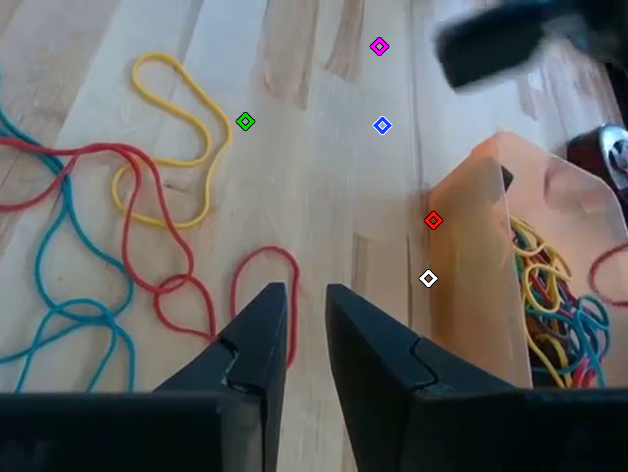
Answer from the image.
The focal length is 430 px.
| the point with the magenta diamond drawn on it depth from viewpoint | 14.6 inches. |
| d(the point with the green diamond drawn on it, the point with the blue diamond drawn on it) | 4.6 inches. |
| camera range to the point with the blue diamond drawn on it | 13.1 inches. |
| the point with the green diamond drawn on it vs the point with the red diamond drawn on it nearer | The point with the green diamond drawn on it. |
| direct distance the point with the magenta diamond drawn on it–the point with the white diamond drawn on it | 8.1 inches. |
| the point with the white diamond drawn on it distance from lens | 11.6 inches. |
